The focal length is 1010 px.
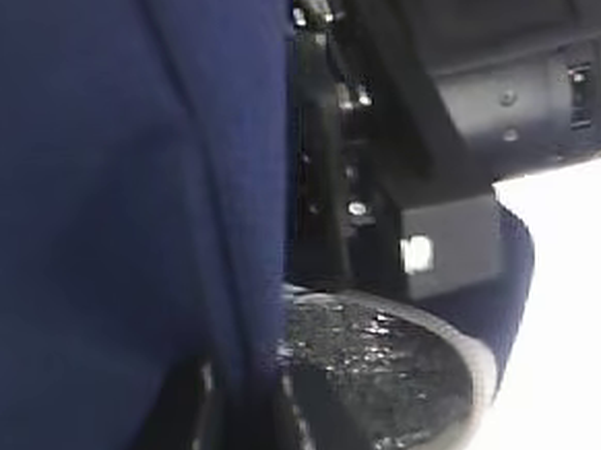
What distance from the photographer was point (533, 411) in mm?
471

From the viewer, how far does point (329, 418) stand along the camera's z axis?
103 mm

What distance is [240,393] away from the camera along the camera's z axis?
0.361ft

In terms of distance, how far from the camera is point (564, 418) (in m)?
0.481

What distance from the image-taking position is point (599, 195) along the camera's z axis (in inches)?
19.57

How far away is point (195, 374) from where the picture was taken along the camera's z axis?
0.114 metres

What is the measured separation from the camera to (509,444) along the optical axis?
0.463 m
